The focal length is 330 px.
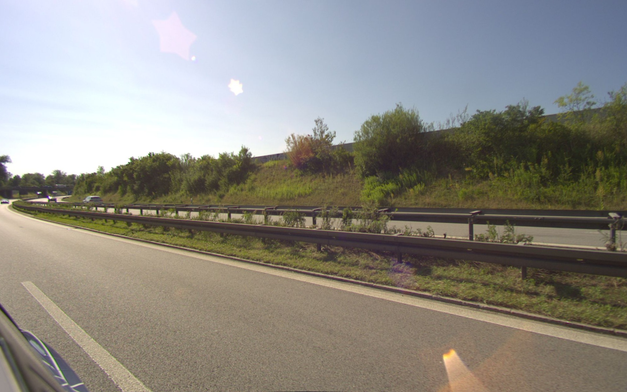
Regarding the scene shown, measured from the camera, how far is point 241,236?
29.5 ft

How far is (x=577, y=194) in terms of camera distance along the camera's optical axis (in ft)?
57.3

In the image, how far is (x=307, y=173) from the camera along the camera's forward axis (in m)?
35.8

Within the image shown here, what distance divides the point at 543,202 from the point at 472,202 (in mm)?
3692

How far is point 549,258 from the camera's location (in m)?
4.36

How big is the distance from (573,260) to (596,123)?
2459cm

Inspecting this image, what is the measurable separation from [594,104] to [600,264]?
2162 cm

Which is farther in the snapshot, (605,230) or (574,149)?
(574,149)

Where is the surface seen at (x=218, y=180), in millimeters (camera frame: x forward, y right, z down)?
(45725, -12632, -1942)

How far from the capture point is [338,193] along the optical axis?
29.1 m

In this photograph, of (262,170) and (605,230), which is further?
(262,170)

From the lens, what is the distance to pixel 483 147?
77.8ft

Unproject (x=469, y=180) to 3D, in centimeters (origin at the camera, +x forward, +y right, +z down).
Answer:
(2259, 1115, -95)

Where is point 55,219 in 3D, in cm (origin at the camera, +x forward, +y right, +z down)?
(2458, -1914, 177)

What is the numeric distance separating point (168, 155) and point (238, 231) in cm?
5859

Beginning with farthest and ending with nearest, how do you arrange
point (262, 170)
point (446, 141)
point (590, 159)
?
point (262, 170) > point (446, 141) > point (590, 159)

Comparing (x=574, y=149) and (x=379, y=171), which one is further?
(x=379, y=171)

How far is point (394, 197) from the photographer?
24.9 metres

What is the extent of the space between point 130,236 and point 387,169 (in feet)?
71.2

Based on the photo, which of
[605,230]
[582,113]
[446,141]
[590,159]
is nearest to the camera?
[605,230]

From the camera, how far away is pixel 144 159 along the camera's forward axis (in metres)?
64.4

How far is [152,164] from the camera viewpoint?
60.5 m

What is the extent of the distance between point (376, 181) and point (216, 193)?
81.2 feet
